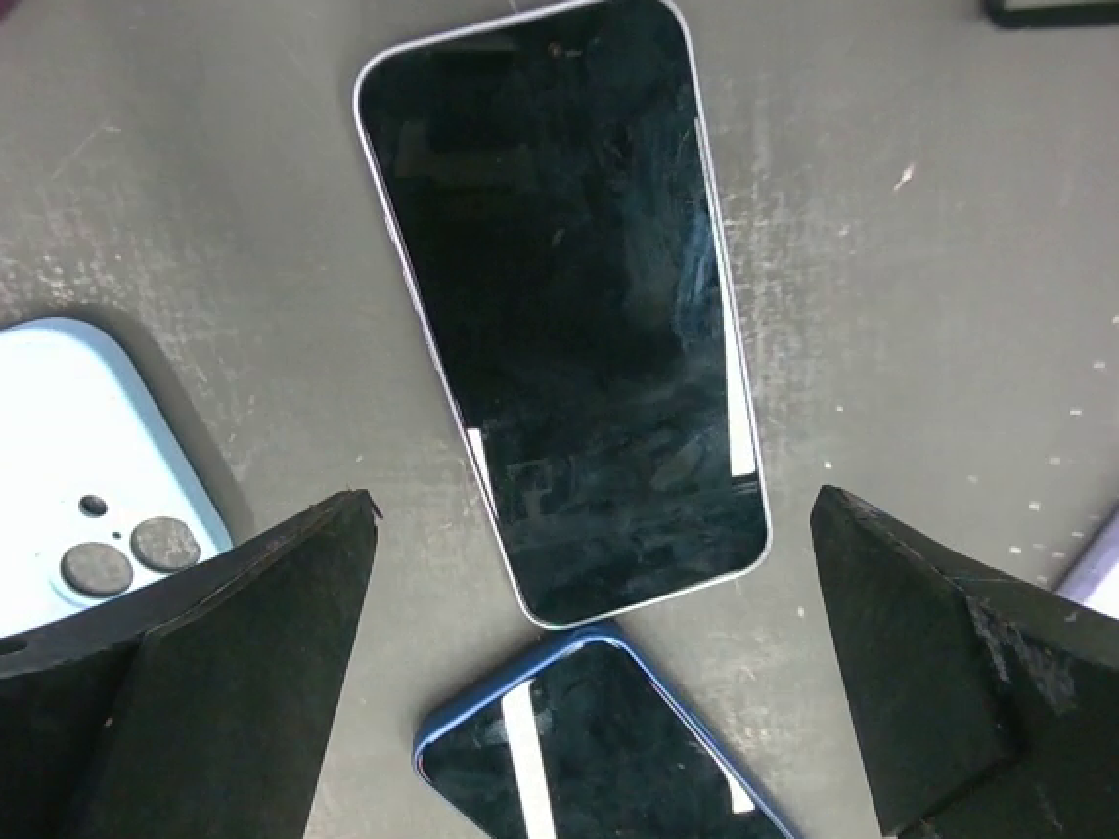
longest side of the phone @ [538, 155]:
15 centimeters
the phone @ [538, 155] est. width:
7 centimeters
